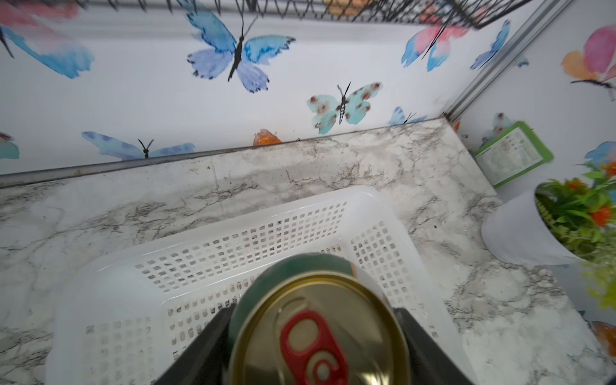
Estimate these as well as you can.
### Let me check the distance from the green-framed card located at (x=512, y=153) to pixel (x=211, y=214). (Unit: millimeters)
657

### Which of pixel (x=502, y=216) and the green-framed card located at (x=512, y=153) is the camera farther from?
green-framed card located at (x=512, y=153)

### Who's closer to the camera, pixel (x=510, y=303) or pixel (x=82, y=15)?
pixel (x=82, y=15)

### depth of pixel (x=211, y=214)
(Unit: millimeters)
334

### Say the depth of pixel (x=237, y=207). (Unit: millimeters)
347

